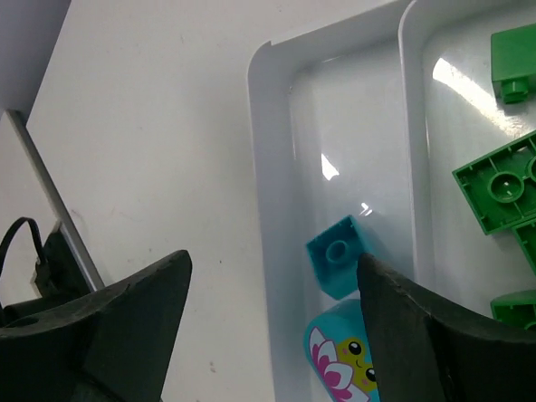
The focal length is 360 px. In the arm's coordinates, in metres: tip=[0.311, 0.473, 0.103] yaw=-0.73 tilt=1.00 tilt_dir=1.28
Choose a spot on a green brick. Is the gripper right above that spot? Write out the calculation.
Green brick: at (528, 53)
Spot straight below the gripper: (334, 247)
Offset right in the image ≈ 0.089 m
Offset up in the image ≈ 0.079 m
Image right, in the arm's axes = (cos(yaw), sin(yaw)) = (cos(-0.73), sin(-0.73)) = (0.745, -0.667)
Image up, in the arm's axes = (-sin(yaw), cos(yaw)) = (0.667, 0.745)
Move = offset right × image right + offset up × image up = 0.089 × (0.745, -0.667) + 0.079 × (0.667, 0.745) = (0.119, -0.001) m
New position = tip + move = (0.311, 0.473) + (0.119, -0.001) = (0.430, 0.472) m
Length of the move = √(0.119² + (-0.001)²) = 0.119 m
Lined up (within 0.02 m)? 0.119 ≥ 0.02, so no
